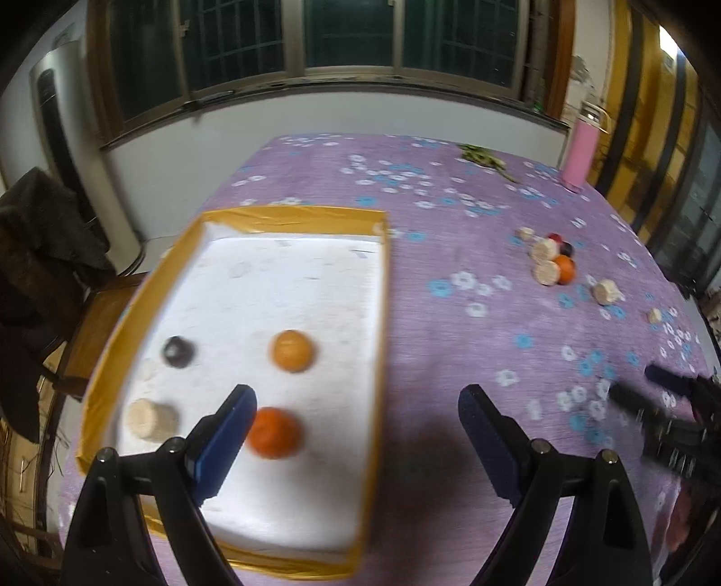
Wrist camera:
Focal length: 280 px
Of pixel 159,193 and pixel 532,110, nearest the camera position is pixel 532,110.
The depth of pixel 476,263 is 28.5cm.
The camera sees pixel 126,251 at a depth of 131.3cm.
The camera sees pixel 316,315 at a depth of 24.0cm.
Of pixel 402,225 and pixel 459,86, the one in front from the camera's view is pixel 402,225.
